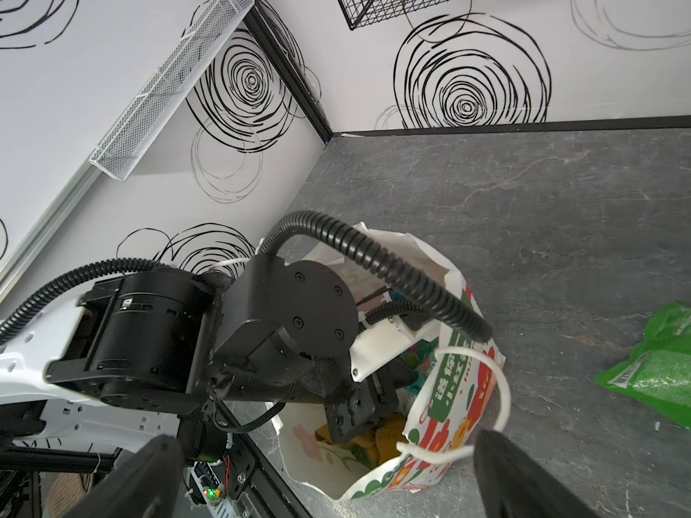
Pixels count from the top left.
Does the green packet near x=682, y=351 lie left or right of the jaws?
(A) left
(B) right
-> B
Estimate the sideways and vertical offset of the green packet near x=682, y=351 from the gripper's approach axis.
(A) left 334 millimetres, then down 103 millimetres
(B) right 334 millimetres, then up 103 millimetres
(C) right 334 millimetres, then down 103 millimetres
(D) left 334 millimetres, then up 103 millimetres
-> C
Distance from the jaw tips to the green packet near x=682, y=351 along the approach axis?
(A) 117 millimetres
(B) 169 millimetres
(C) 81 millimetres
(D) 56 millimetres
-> B
